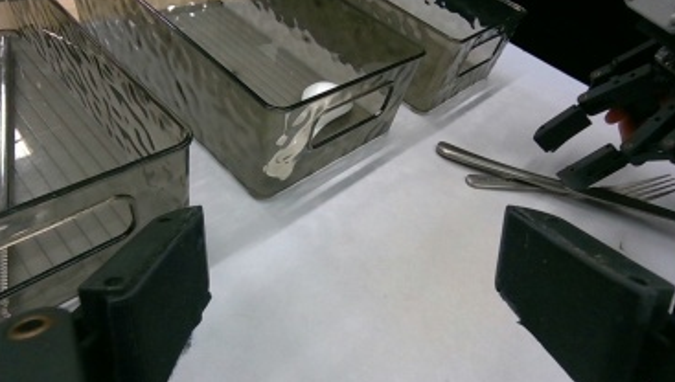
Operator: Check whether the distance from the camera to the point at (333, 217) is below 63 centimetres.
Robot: yep
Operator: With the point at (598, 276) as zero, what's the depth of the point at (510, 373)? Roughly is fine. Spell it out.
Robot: sixteen centimetres
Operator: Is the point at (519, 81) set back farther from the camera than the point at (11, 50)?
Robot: yep
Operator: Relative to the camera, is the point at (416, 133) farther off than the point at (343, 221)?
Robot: yep
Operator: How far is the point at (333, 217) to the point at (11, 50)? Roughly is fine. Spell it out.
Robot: twenty-eight centimetres
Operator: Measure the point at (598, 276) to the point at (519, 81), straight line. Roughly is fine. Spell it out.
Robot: forty-seven centimetres
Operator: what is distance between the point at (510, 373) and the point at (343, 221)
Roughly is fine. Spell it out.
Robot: thirteen centimetres
